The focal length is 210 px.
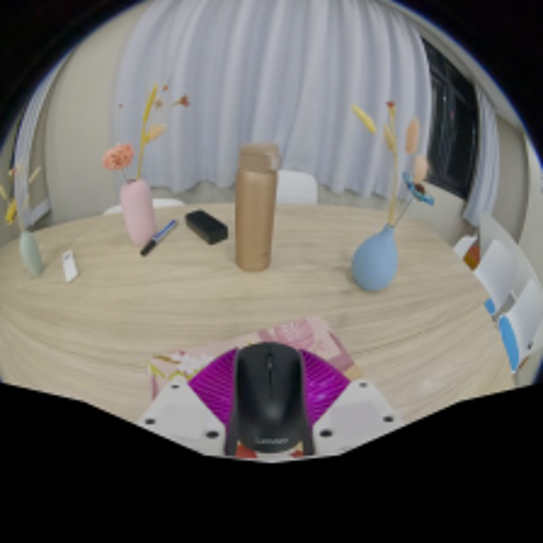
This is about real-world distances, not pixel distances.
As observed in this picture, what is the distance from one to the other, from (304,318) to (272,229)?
5.95 inches

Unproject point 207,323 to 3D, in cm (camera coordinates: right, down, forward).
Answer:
(-9.2, 7.6, 28.6)

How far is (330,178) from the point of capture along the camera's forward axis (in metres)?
0.98

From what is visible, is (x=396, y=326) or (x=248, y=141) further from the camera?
(x=248, y=141)

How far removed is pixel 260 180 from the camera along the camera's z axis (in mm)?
272

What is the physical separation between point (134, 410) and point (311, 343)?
25.3cm

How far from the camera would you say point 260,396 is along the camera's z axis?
0.357ft

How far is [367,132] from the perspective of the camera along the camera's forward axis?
815 mm

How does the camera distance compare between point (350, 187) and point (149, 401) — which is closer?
point (149, 401)

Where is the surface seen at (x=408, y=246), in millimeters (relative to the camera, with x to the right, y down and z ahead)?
(405, -73, 533)

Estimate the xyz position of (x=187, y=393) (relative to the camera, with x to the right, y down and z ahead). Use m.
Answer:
(-0.042, 0.061, 0.086)

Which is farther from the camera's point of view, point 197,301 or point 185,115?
point 185,115

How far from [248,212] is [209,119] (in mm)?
746

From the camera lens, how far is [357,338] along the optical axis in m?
0.29

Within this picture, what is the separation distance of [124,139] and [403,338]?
3.821 feet

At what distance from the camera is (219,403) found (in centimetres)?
8.3

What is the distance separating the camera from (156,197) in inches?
35.97

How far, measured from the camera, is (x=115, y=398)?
168 mm

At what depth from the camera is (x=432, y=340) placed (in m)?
0.28

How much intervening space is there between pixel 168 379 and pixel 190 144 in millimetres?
873

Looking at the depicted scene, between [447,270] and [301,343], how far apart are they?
1.745 ft

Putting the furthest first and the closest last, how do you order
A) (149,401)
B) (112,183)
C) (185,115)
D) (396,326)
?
(112,183) → (185,115) → (396,326) → (149,401)

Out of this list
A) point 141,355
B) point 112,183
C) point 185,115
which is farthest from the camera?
point 112,183
